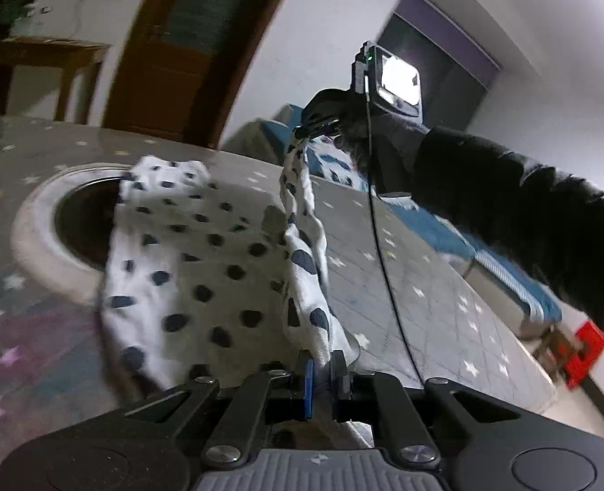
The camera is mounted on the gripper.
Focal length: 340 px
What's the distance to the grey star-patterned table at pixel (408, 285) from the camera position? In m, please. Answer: That's 0.501 metres.
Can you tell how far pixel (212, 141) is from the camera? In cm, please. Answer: Pixel (212, 141) sits about 227.9 centimetres away.
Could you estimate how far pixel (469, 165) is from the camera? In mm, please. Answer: 287 millimetres, roughly.
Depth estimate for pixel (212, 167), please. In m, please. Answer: 0.593 metres from the camera.
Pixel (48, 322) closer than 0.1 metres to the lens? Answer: No.
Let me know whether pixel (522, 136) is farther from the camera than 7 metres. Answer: No.
